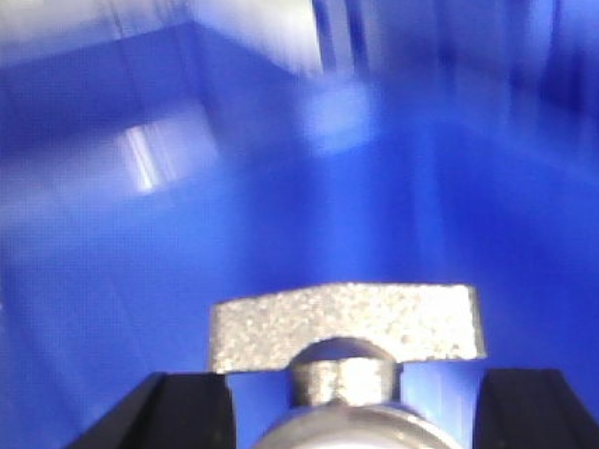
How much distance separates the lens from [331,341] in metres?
0.102

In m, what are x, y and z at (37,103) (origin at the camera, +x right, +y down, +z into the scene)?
(-0.296, -0.138, 0.810)

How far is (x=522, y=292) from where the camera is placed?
1.379 feet

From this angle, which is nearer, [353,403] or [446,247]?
[353,403]

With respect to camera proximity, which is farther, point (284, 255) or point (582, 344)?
point (284, 255)

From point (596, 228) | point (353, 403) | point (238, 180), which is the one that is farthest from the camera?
point (238, 180)

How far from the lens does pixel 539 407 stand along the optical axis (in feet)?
0.308

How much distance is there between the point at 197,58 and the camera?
32.69 inches

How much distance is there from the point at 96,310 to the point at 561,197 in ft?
0.879

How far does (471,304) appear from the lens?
0.113 metres

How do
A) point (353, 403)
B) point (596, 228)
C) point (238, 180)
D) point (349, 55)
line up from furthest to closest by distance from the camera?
point (349, 55) > point (238, 180) > point (596, 228) > point (353, 403)

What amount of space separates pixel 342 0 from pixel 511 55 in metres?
0.245

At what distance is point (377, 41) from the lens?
2.227 feet

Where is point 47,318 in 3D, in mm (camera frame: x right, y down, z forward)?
(-136, 51, 387)

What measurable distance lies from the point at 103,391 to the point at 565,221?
0.278 meters

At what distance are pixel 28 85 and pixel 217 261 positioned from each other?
47.9 cm

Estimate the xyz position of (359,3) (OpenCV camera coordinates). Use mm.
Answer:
(60, -220, 686)

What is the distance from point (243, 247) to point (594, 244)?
210 millimetres

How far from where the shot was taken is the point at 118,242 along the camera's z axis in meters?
0.405

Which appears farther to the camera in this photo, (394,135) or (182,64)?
(182,64)

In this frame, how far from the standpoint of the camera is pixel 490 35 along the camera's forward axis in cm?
52.2

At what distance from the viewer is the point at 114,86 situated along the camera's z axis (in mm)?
825

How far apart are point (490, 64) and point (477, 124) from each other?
0.130 m
